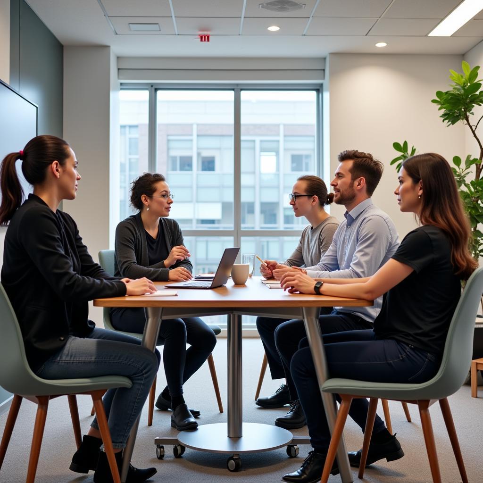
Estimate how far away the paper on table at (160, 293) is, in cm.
195.8
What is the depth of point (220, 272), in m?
2.326
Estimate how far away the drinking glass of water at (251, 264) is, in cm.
262.3
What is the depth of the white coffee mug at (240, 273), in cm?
245.5
